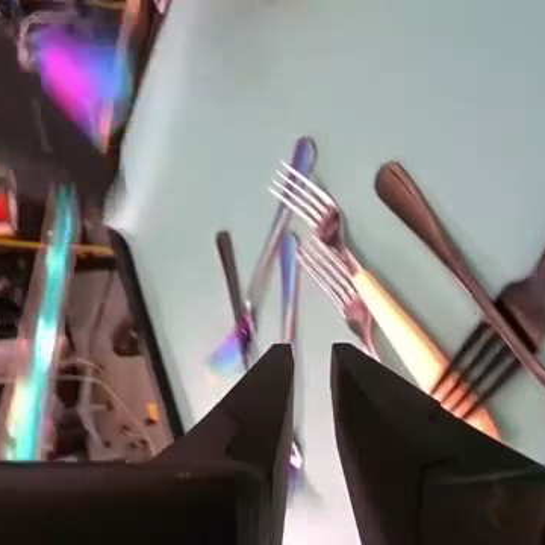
**Please tell me if, in the camera image, the end effector must shift up or down to be aimed at the dark handle located at (398, 191). Tell me briefly.**
In the picture, up.

**How far do I shift left or right to line up with the dark handle located at (398, 191)? Tell me briefly.**
Close to 5.8 cm to the right.

**20 cm forward along the gripper axis — would that still leave it short of the dark handle located at (398, 191)? Write 1 for yes and 0 for no.**
0

